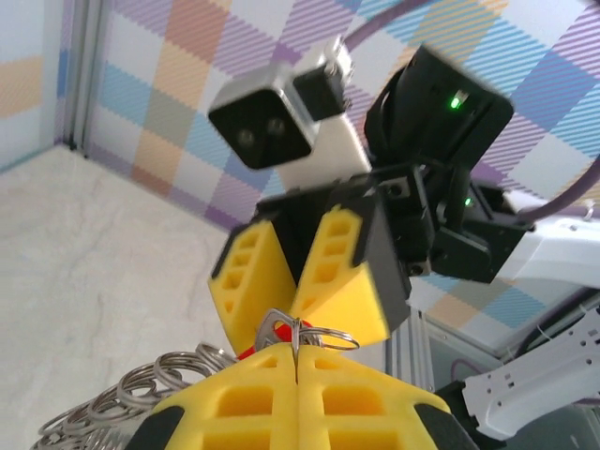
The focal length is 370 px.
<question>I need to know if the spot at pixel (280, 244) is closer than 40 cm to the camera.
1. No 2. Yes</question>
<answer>2</answer>
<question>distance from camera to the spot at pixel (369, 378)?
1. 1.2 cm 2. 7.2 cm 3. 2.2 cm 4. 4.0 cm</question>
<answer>2</answer>
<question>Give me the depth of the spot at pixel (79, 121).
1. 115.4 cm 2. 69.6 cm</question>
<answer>2</answer>
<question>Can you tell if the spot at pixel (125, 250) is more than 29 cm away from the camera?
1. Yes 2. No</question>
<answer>1</answer>
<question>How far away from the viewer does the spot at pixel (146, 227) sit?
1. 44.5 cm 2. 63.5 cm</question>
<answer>2</answer>
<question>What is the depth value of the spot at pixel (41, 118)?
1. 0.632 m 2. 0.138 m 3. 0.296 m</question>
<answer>1</answer>
